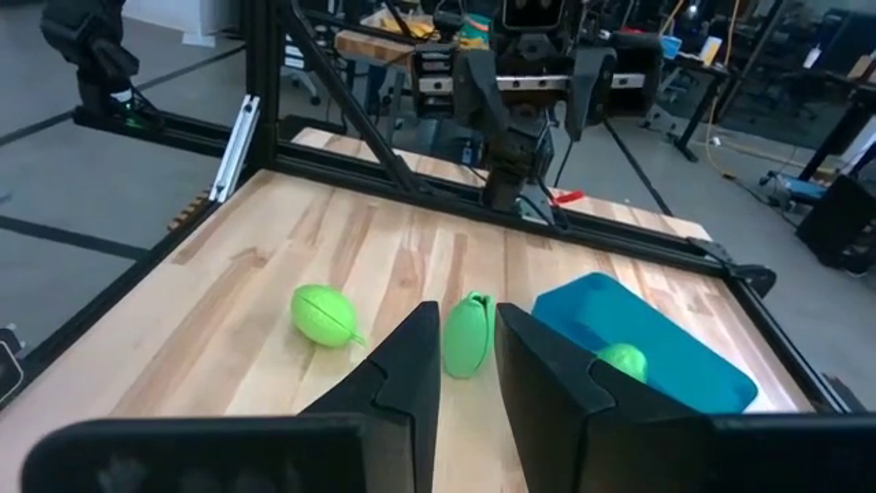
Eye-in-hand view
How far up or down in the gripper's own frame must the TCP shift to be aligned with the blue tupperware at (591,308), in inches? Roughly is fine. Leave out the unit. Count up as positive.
-7

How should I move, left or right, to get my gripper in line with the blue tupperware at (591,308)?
right

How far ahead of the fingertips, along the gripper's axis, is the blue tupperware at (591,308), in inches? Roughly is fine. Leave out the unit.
14

